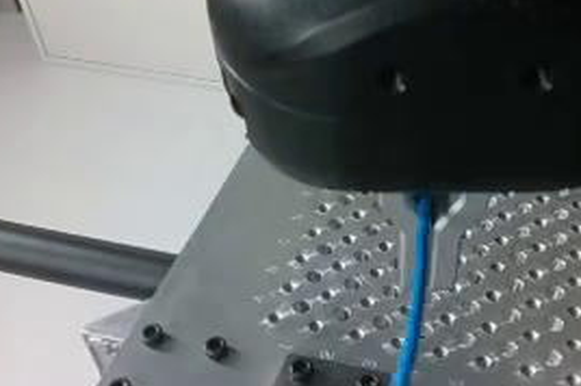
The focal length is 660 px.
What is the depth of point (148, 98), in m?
1.593
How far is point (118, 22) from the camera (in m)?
1.551
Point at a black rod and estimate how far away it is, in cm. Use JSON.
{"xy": [111, 267], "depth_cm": 37.5}
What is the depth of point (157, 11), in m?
1.505
